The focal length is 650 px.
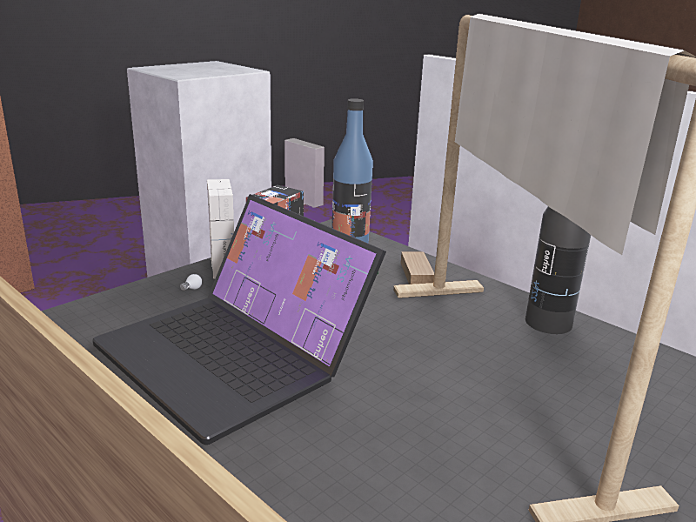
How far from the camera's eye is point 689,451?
31.45 inches

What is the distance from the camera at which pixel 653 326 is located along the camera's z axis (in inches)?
23.49

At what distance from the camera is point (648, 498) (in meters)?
0.706

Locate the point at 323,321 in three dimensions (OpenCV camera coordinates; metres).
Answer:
(-0.035, 0.086, 0.927)

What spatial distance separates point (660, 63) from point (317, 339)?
557 mm

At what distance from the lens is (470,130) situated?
3.134 ft

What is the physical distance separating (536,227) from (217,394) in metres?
0.901

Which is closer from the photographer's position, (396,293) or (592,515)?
(592,515)

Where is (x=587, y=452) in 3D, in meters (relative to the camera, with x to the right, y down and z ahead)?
(0.290, 0.232, 0.789)

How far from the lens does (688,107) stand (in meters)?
1.188

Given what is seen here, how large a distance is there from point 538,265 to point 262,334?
44.5 cm

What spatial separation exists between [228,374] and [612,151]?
558 mm

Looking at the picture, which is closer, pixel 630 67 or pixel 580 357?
pixel 630 67

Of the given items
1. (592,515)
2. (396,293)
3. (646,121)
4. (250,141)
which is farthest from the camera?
(250,141)

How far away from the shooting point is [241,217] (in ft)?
3.567

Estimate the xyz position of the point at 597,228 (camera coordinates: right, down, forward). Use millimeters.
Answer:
(251, -33, 655)

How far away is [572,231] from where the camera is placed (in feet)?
3.202

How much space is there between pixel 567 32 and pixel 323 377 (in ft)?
1.721

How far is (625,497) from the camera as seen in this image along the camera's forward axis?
70.7cm

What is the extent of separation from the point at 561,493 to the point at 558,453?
0.068 meters

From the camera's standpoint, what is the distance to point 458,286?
3.830 ft

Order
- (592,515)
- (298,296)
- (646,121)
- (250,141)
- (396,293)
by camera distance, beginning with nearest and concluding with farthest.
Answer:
(646,121) → (592,515) → (298,296) → (396,293) → (250,141)
